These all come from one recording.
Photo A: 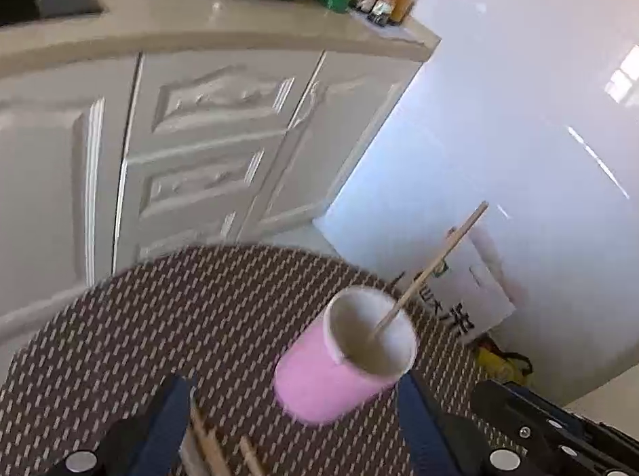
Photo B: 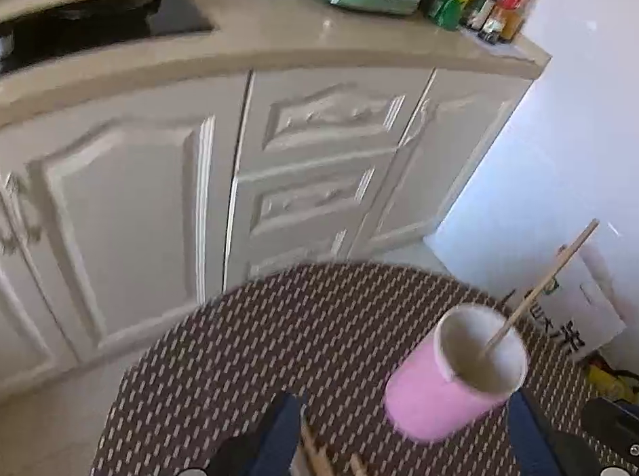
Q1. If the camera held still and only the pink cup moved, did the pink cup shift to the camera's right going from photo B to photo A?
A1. No.

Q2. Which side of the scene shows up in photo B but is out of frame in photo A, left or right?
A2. Left.

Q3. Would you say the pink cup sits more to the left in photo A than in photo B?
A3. Yes.

